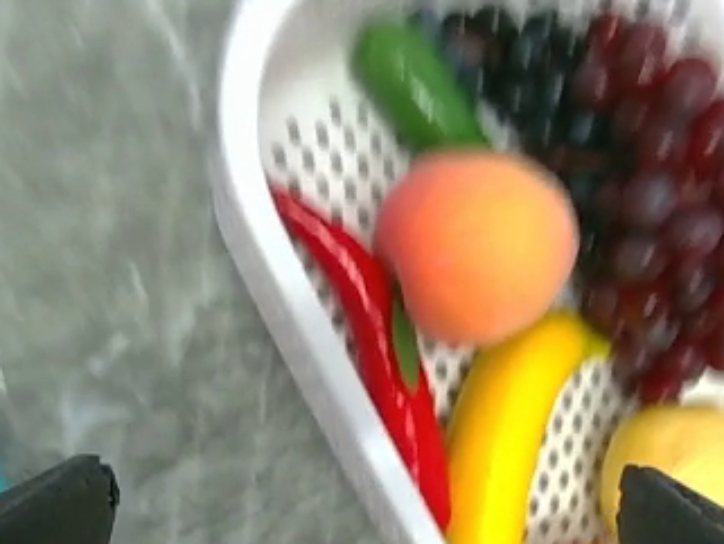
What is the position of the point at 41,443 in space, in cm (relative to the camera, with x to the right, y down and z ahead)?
(-10.8, 5.8, 29.8)

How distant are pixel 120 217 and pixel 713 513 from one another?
0.251 metres

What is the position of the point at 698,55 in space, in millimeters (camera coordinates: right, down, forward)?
(134, -85, 356)

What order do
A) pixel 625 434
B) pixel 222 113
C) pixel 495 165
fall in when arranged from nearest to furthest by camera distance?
1. pixel 222 113
2. pixel 495 165
3. pixel 625 434

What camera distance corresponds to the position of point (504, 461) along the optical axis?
1.111 feet

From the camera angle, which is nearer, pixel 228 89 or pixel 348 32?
pixel 228 89

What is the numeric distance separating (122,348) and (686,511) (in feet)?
0.783

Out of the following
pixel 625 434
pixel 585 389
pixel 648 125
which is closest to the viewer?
pixel 648 125

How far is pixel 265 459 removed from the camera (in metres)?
0.335

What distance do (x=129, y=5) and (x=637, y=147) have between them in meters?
0.197

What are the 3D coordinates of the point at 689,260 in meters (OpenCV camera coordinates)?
(0.127, -0.004, 0.341)

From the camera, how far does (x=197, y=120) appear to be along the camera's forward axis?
0.341 m

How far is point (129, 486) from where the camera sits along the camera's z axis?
0.309 metres

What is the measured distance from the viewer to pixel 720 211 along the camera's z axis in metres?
0.342

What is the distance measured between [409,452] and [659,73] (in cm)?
17.7

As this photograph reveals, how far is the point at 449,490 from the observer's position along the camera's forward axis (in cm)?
33.9

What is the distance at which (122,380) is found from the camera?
0.314m

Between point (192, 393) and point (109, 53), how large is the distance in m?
0.125

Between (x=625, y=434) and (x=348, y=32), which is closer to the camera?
(x=348, y=32)

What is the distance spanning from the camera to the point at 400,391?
326 millimetres

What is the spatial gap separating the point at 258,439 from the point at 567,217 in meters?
0.142

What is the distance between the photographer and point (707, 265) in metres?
0.346

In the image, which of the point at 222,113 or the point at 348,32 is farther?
the point at 348,32
